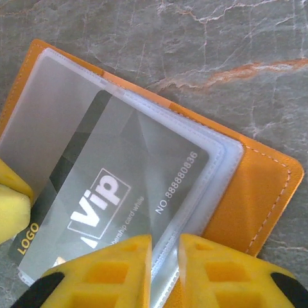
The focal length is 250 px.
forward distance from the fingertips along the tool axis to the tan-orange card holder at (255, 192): 0.6 cm
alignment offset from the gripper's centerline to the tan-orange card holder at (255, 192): right: 3.1 cm; up: 2.0 cm
